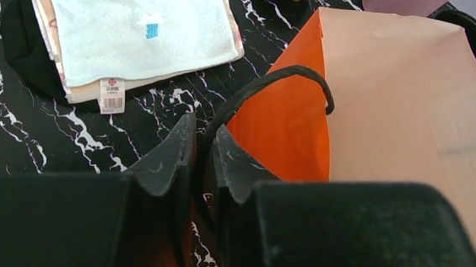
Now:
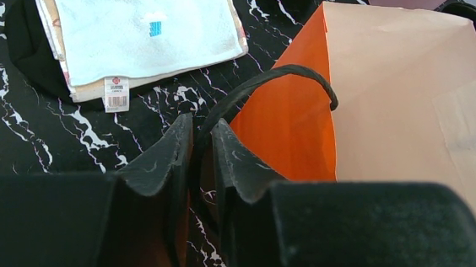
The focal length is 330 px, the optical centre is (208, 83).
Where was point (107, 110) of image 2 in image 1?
[103, 112]
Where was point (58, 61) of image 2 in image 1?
[54, 61]
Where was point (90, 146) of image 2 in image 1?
[85, 147]
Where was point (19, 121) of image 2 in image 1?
[14, 122]
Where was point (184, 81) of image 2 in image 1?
[180, 83]
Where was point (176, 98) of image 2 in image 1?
[172, 100]
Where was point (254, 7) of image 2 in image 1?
[250, 10]
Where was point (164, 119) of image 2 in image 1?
[160, 121]
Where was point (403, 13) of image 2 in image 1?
[397, 20]
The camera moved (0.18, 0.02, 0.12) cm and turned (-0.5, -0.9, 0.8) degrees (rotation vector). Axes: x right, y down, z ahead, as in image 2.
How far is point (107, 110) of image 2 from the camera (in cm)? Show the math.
In image 1: (103, 112)
Lens distortion: small
Without the rotation = (103, 112) rotated by (0.5, 0.9, -0.8) degrees = (109, 110)
Parallax in x = 109 - 107 = 2 px, too small to triangulate
Depth ≈ 41.2 cm
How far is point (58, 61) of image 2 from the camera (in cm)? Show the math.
In image 1: (54, 61)
Lens distortion: small
Without the rotation = (54, 61) rotated by (0.5, 0.9, -0.8) degrees = (60, 60)
Parallax in x = 60 - 58 = 2 px, too small to triangulate
Depth ≈ 41.2 cm
